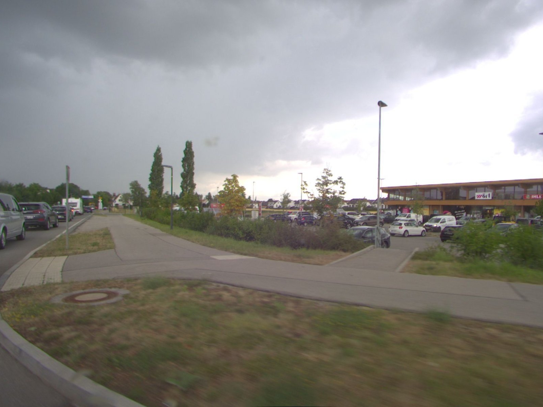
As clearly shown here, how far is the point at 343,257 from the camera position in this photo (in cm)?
1009

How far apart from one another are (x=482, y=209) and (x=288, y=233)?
61.2 m

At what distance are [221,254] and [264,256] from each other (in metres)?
1.46

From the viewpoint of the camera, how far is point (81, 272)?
751 centimetres

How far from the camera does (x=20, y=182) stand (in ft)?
275

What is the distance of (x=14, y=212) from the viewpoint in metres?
13.5

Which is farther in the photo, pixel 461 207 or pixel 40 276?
pixel 461 207

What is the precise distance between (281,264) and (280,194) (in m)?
52.5

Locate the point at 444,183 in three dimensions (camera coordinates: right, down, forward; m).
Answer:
(39.39, -4.27, 73.82)

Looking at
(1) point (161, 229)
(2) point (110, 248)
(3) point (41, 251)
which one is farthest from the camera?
(1) point (161, 229)

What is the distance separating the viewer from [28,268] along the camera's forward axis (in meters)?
8.08

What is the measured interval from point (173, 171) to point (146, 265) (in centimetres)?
1436

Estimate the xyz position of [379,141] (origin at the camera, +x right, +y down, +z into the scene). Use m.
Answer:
(5.99, -3.31, 18.16)

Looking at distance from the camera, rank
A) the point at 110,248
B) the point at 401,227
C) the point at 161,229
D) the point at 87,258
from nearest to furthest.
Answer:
the point at 87,258 < the point at 110,248 < the point at 161,229 < the point at 401,227

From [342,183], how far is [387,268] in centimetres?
887

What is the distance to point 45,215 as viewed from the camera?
20.4 m

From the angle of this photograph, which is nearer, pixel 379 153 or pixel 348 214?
pixel 379 153

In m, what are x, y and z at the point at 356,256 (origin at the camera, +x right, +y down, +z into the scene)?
(2.88, 1.72, 11.02)

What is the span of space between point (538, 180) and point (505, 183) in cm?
560

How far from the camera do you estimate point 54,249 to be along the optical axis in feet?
35.6

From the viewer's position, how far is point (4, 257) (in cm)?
1000

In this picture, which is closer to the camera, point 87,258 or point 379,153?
point 87,258

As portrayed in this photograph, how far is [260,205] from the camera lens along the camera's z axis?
78357mm
